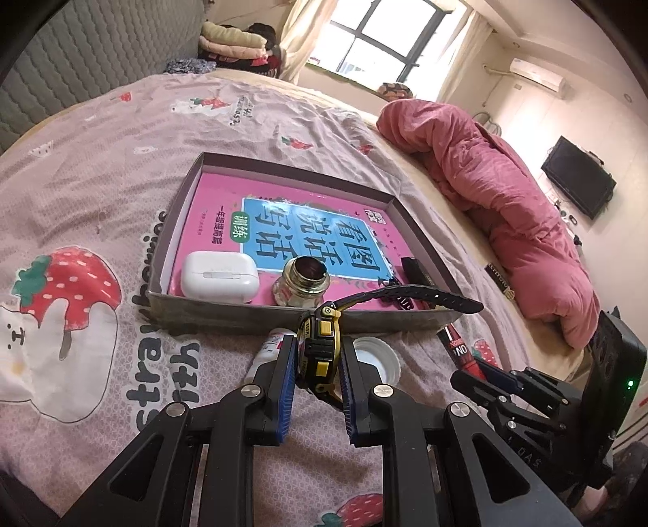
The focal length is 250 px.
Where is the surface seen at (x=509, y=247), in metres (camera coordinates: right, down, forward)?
(0.504, -0.082, 0.525)

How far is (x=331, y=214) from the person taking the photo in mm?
319

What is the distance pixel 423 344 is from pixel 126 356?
0.257 metres

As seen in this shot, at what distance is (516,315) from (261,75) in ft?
5.931

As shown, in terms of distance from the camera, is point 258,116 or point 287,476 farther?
point 258,116

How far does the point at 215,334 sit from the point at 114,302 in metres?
0.081

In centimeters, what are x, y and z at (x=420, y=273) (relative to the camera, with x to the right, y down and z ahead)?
(11.4, -0.5, 26.7)

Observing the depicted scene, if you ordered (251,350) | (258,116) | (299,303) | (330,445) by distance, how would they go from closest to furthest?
(330,445) → (251,350) → (299,303) → (258,116)

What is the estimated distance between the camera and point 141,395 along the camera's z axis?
0.109 m

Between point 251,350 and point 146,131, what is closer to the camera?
point 251,350

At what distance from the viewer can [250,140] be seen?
0.393 metres

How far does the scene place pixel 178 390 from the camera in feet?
0.403

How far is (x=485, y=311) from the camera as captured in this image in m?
0.324

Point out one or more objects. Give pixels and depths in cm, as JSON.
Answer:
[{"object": "earbud case", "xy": [219, 277], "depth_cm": 16.3}, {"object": "watch", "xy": [320, 345], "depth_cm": 10.2}]

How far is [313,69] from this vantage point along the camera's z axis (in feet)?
6.746

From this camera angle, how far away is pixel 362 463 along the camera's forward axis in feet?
0.456

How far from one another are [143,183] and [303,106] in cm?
67.3

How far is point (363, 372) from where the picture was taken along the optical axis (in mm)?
89
